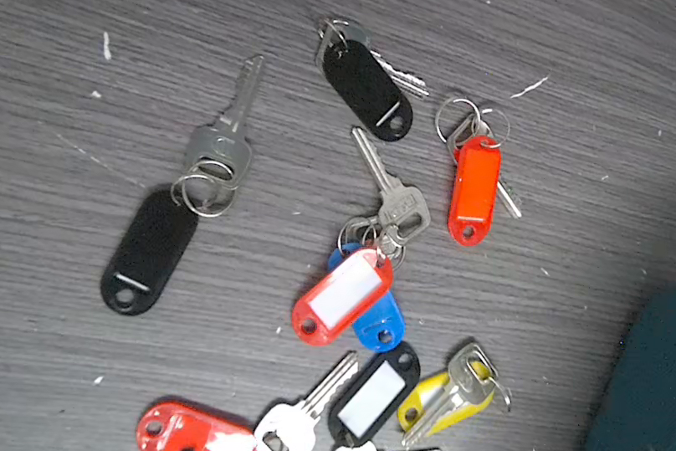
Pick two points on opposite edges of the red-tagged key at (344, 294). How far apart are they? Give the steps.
Physical size ≈ 4.9 cm
Opposite edges: (298, 336), (386, 257)
Size in pixels = sqrt((386 - 298)^2 + (336 - 257)^2) = 118 px
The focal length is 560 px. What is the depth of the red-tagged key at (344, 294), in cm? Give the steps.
Depth = focal length * physical size / size in pixels = 560 * 4.9 / 118 = 23.3 cm
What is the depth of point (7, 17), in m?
0.205
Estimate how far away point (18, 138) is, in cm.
20.7
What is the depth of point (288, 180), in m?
0.239
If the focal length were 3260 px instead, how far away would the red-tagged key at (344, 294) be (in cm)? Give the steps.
Depth = focal length * physical size / size in pixels = 3260 * 4.9 / 118 = 135.4 cm
